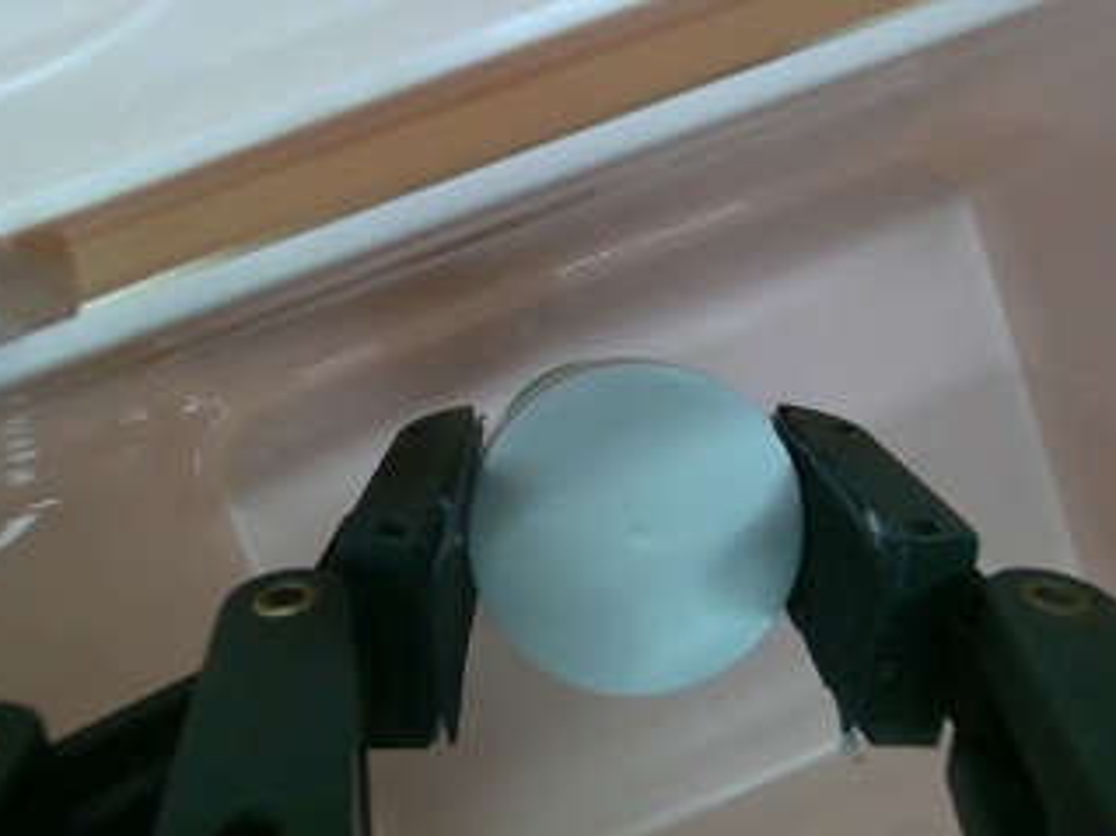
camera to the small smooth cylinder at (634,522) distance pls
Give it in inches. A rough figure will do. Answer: 3 inches
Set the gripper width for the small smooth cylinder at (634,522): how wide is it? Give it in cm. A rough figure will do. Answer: 4 centimetres
